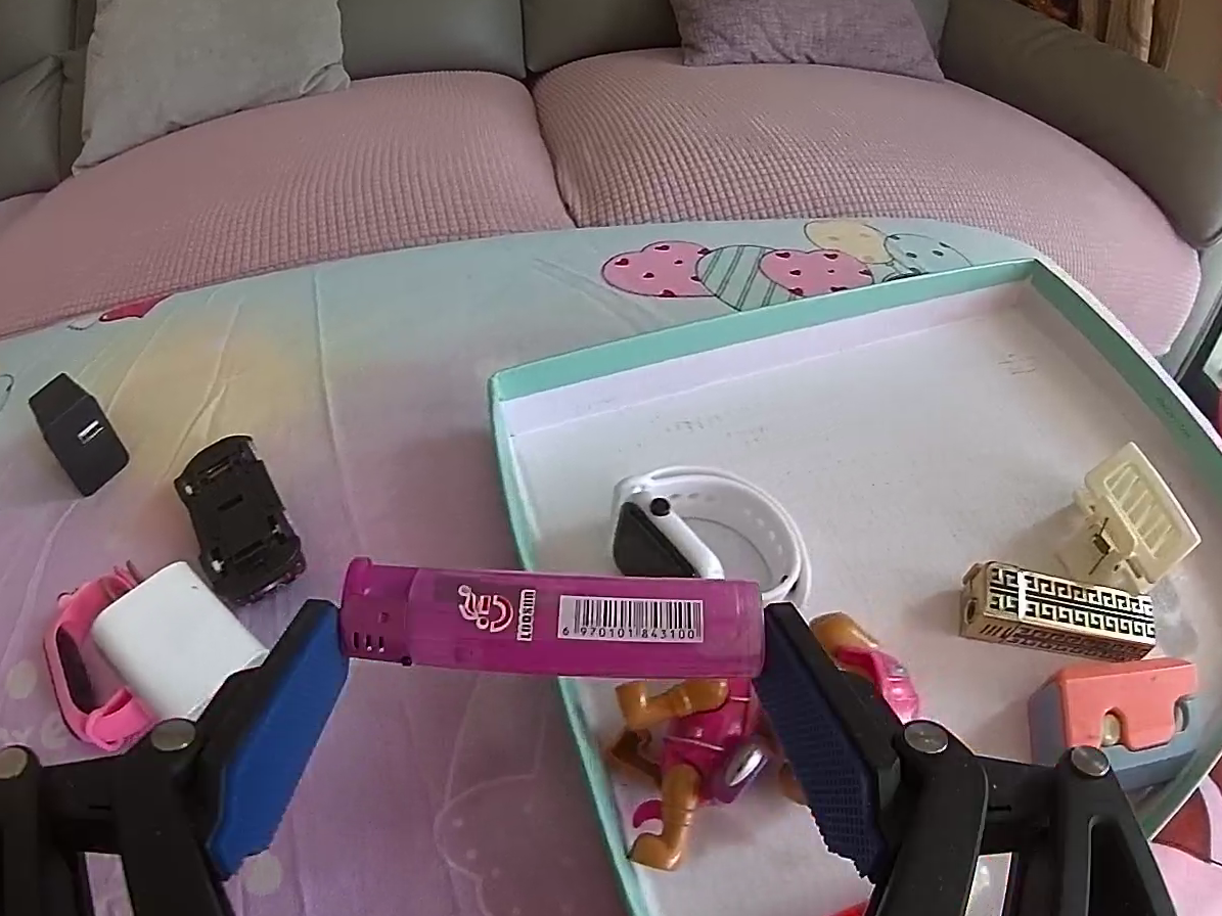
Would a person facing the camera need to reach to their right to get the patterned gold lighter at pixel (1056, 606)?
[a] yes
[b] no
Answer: [b] no
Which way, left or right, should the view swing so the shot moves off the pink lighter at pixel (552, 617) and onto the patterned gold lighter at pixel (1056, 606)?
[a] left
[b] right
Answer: [b] right
